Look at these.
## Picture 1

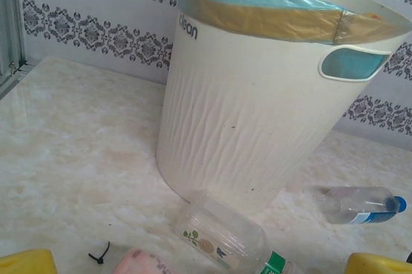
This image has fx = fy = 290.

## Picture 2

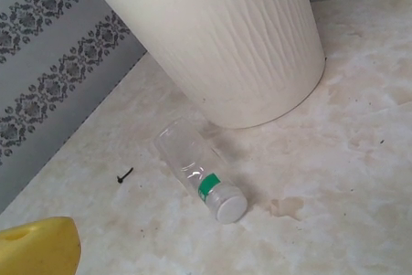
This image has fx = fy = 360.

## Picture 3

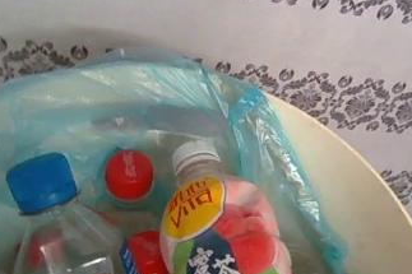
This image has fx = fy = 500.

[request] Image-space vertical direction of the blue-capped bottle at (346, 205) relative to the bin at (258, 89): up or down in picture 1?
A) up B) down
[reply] B
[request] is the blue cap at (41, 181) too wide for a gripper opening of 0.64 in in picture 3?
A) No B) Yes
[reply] B
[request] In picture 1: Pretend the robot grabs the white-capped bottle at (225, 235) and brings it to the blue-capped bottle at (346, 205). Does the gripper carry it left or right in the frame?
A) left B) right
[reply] B
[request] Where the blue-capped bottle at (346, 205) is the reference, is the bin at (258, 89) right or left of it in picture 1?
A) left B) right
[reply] A
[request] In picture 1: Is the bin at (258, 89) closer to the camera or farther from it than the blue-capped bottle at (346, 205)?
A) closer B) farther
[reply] A
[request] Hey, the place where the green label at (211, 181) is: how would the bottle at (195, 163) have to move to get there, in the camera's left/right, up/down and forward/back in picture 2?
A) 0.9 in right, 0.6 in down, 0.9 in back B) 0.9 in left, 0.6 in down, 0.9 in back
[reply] A
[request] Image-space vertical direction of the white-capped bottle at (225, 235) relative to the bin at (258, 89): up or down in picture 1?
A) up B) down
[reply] B
